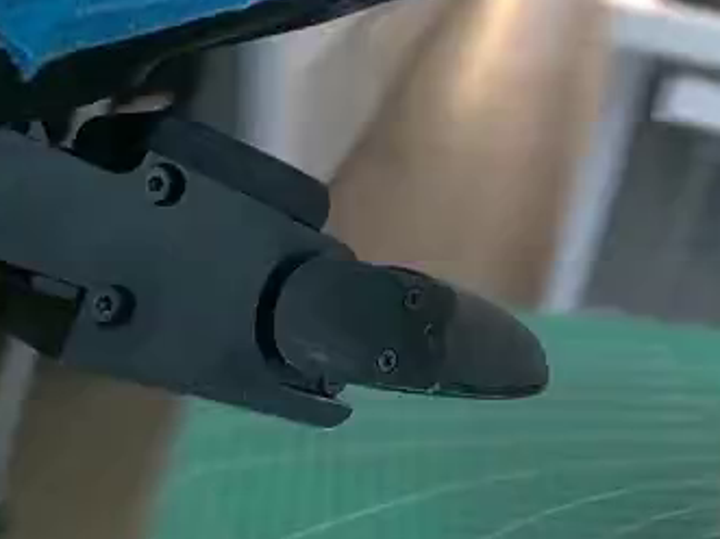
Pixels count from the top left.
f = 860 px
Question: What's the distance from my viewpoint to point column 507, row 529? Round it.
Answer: Around 40 cm

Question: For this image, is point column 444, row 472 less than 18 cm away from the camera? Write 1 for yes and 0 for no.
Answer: 0

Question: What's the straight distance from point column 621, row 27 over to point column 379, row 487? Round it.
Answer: Around 62 cm

